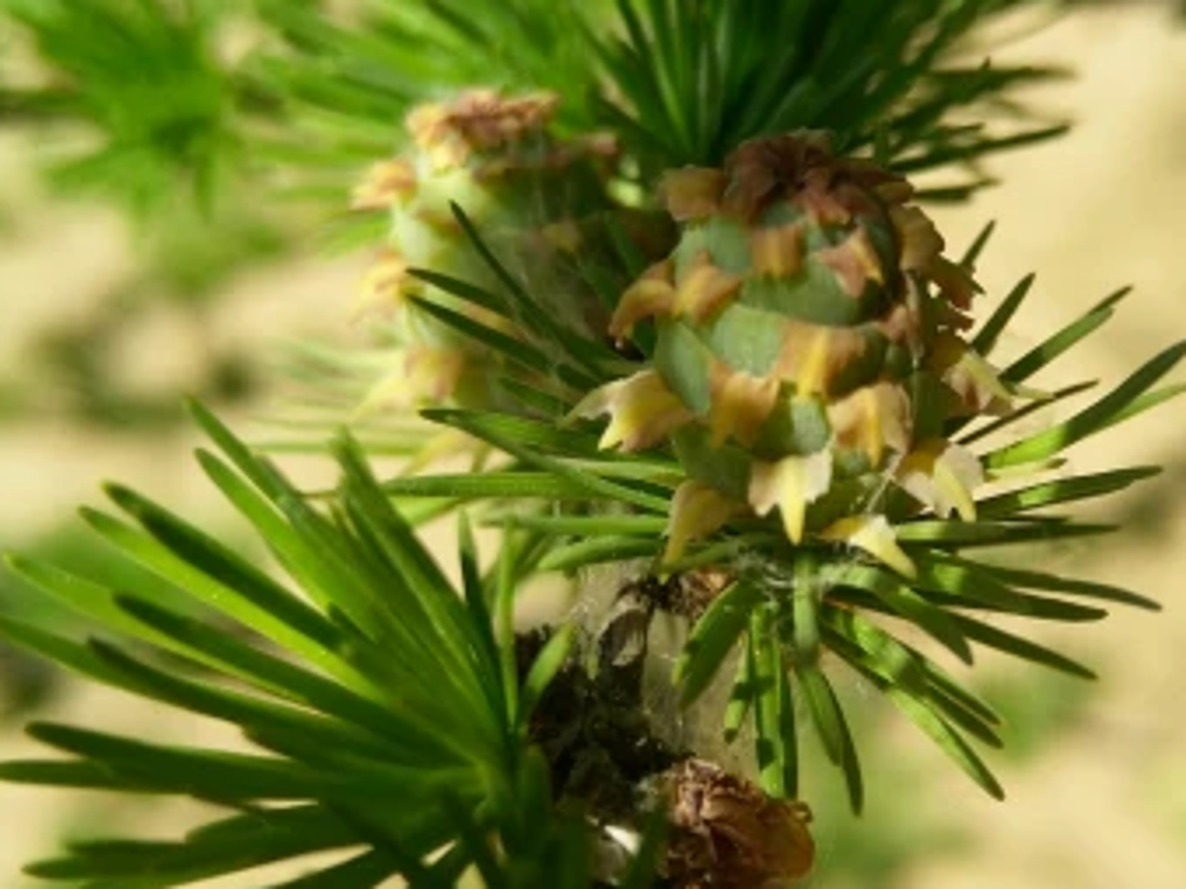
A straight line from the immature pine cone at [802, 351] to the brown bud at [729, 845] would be 0.8 inches long.
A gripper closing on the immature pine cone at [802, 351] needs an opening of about 0.6 inches.
